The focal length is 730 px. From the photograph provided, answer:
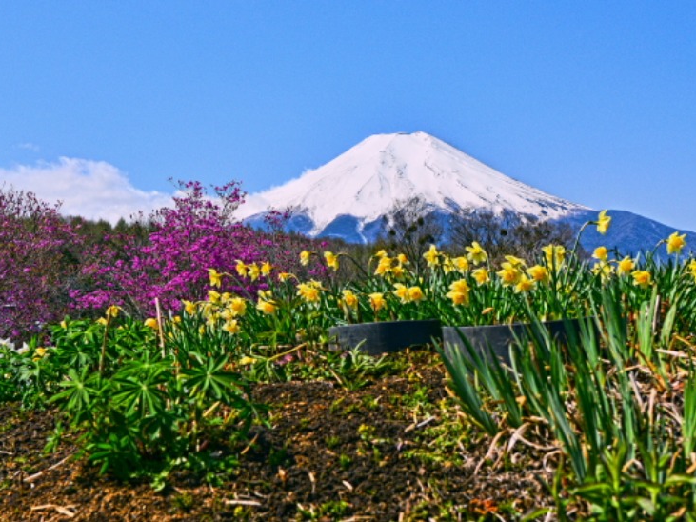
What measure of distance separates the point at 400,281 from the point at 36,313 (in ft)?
23.9

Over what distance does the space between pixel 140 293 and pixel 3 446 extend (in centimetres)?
851

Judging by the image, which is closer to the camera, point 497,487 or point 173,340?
point 497,487

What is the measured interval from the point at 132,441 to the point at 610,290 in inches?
79.7

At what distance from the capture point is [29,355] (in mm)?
4041

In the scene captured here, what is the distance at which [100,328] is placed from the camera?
4.08 metres

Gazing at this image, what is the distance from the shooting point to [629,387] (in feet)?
8.70

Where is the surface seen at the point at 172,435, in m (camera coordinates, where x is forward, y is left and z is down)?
(2.62, 0.64, 0.64)

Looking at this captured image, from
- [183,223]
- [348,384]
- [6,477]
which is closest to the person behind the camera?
[6,477]

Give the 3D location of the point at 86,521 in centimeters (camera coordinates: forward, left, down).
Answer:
(239, 88, 87)

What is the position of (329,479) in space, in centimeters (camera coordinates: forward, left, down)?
(250, 6, 75)

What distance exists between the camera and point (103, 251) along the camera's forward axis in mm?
15049

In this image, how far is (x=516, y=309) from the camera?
3.82m

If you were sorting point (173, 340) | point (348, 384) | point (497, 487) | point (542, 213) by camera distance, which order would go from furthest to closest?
1. point (542, 213)
2. point (173, 340)
3. point (348, 384)
4. point (497, 487)

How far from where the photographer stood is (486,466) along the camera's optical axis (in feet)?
8.36

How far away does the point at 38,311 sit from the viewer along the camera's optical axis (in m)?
10.5

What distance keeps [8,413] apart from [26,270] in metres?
7.46

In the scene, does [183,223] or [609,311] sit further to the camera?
[183,223]

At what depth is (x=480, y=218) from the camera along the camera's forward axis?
77.1 feet

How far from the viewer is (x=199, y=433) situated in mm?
2744

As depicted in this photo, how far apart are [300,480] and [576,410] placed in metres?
1.02

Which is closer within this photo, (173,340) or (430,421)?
(430,421)

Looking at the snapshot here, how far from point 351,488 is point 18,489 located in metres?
1.31
